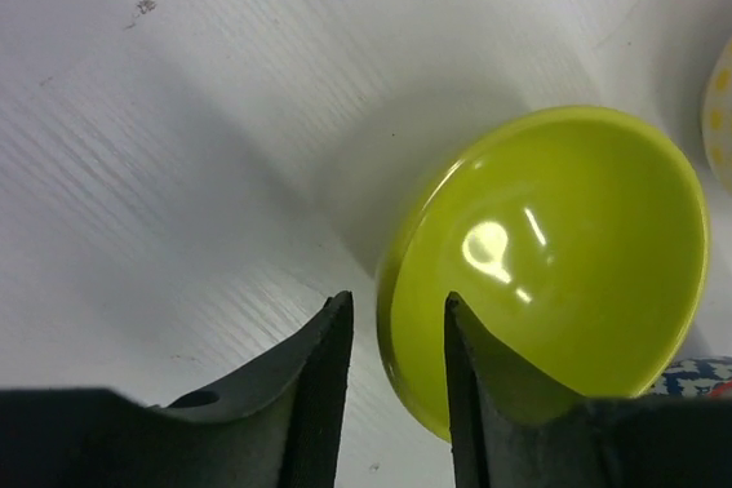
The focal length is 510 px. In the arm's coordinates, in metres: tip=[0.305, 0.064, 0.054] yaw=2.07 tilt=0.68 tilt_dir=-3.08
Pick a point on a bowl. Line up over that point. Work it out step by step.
Bowl: pixel (566, 222)
Spot straight below the gripper: (393, 328)
Error right in the picture ~ 0.069 m
Error up in the picture ~ 0.024 m
Picture right, in the arm's axes = (cos(yaw), sin(yaw)) = (cos(2.07), sin(2.07)) = (-0.479, 0.878)
Picture up, in the arm's axes = (-sin(yaw), cos(yaw)) = (-0.878, -0.479)
Move = error right * picture right + error up * picture up = 0.069 * (-0.479, 0.878) + 0.024 * (-0.878, -0.479) = (-0.054, 0.049) m
New position = tip + move = (0.305, 0.064) + (-0.054, 0.049) = (0.251, 0.113) m
Length of the move = sqrt((-0.054)**2 + 0.049**2) = 0.073 m
Lined up to begin with (within 0.02 m)? 0.073 >= 0.02, so no
